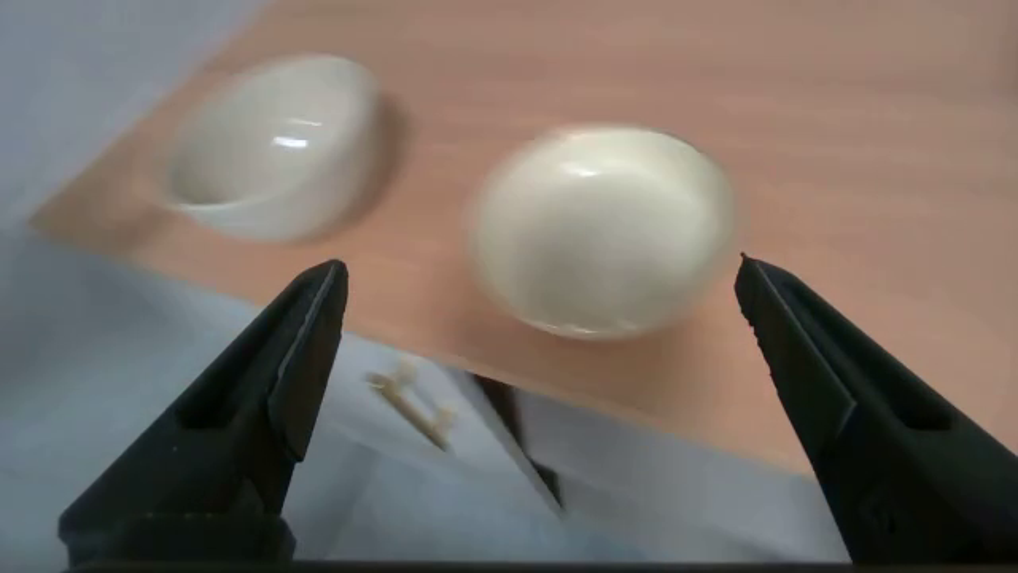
width (the small bowl at (274,145)) = 14.3 centimetres
camera-to-small bowl at (274,145) distance = 39.1 centimetres
